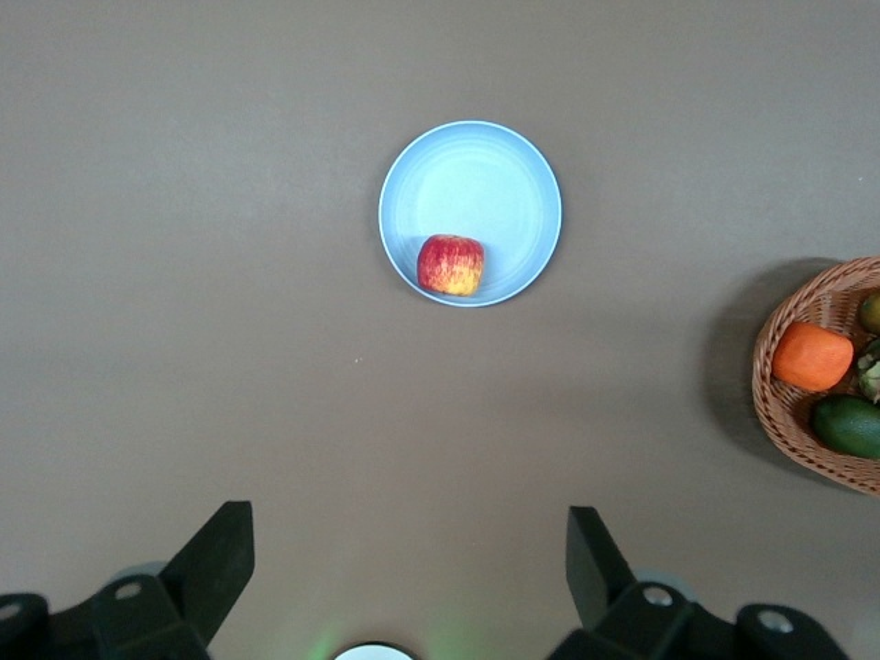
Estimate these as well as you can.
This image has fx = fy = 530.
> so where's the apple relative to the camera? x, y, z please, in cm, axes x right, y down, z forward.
(0.9, -7.3, 54.7)
